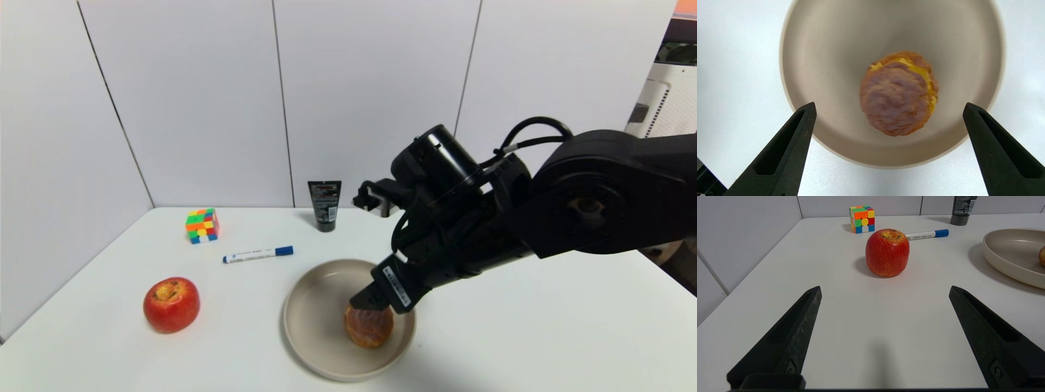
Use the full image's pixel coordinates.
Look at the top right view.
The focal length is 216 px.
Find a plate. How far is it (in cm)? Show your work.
Location: (816, 49)
Opposite edges: (783, 84), (998, 84)
Span in the image = 998 − 783 = 215 px
Real span ≈ 21.6 cm
Depth = focal length × real span / span in the image = 216 × 21.6 / 215 = 21.7 cm
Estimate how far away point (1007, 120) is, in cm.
24.3
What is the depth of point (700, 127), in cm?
25.8
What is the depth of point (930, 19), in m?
0.237
